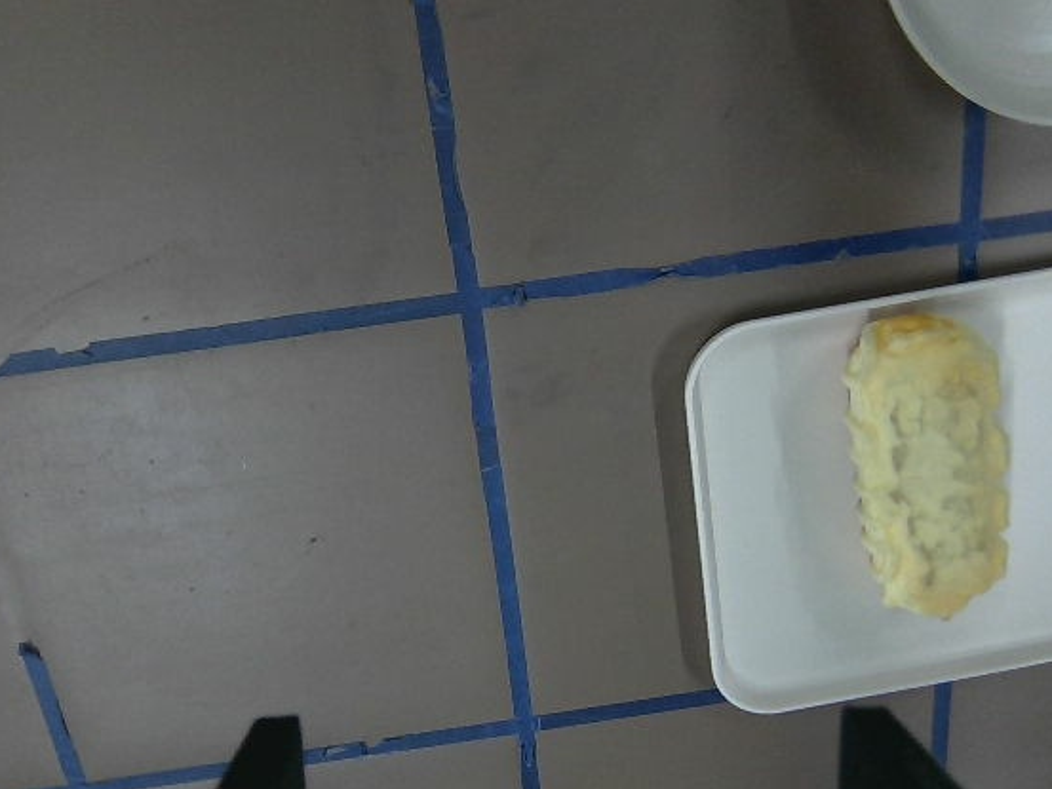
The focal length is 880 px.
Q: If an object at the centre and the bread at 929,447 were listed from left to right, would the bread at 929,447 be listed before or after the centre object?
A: After
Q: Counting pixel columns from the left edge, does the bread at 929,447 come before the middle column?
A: No
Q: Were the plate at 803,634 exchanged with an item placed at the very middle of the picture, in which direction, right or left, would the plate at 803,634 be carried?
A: Left
